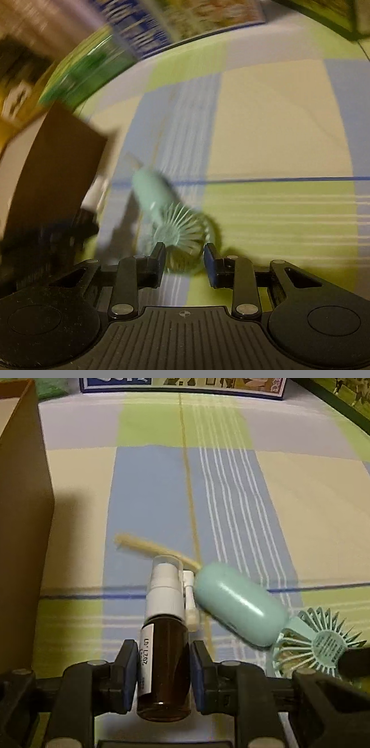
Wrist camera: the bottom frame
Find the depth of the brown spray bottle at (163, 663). around 143 millimeters
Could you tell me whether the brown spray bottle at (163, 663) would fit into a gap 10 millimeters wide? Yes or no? no
